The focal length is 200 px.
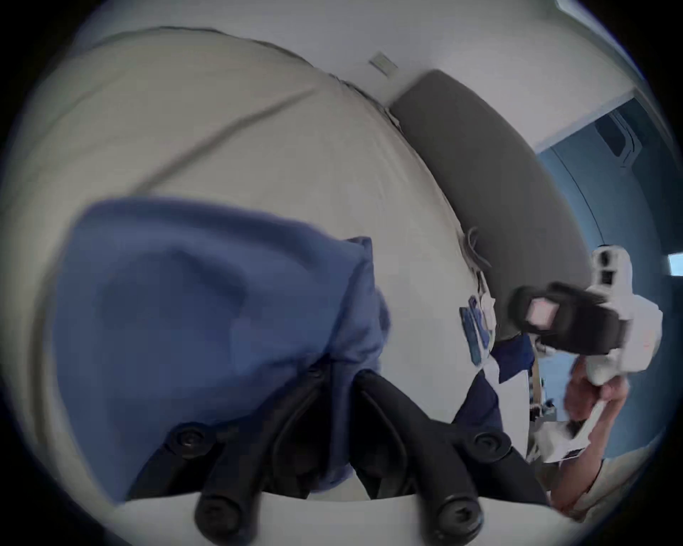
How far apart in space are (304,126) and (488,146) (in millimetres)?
841

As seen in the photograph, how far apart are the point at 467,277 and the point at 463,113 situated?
849 mm

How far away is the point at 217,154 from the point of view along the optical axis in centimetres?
17.0

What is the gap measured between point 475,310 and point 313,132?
59.2 centimetres

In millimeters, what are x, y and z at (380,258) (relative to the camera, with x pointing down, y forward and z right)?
(-20, 276, 53)

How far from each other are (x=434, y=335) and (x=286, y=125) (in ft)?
1.39

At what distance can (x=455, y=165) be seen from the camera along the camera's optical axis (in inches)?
30.12

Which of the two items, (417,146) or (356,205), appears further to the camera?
(417,146)

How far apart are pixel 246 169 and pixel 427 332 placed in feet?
1.08

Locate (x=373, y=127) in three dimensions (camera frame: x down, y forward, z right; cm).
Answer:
(-51.4, 58.5, 11.2)

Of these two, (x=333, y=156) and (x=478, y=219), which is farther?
(x=478, y=219)

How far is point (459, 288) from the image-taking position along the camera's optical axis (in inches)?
18.14

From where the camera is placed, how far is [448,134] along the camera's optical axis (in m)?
0.76

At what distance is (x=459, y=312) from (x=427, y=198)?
0.37 metres

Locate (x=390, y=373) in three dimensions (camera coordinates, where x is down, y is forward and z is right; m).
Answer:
(0.112, 0.207, 0.055)

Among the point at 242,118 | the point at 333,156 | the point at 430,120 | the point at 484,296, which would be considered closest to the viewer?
the point at 242,118

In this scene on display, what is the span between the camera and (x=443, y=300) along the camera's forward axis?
1.208 feet

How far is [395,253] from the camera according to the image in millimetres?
311

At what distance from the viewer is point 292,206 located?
0.21m

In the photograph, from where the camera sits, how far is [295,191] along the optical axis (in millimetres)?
224

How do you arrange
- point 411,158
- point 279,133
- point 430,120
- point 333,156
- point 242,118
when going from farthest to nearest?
point 430,120 → point 411,158 → point 333,156 → point 279,133 → point 242,118

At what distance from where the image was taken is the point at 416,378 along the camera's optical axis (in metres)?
0.23

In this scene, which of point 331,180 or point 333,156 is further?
point 333,156
